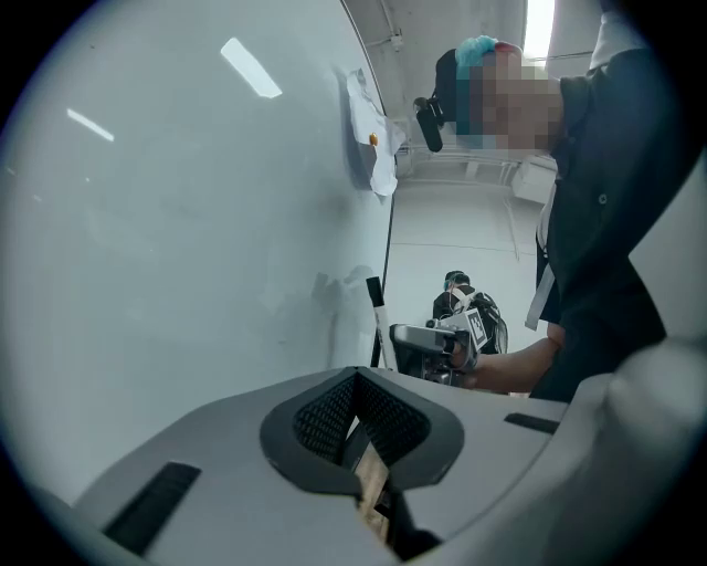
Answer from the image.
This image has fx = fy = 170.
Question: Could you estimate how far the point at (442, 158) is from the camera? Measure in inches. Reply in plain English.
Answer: In camera coordinates, the point at (442, 158) has a depth of 65.5 inches.

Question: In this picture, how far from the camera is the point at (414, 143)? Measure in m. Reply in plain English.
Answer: In camera coordinates, the point at (414, 143) has a depth of 1.532 meters.

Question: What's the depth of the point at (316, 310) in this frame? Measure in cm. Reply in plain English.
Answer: The z-distance from the camera to the point at (316, 310) is 18.2 centimeters.

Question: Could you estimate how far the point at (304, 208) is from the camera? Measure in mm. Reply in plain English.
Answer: In this image, the depth of the point at (304, 208) is roughly 147 millimeters.

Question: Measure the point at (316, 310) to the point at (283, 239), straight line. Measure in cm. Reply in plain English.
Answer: The distance of the point at (316, 310) from the point at (283, 239) is about 8.7 centimeters.

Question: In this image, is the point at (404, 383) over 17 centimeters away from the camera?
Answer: No.

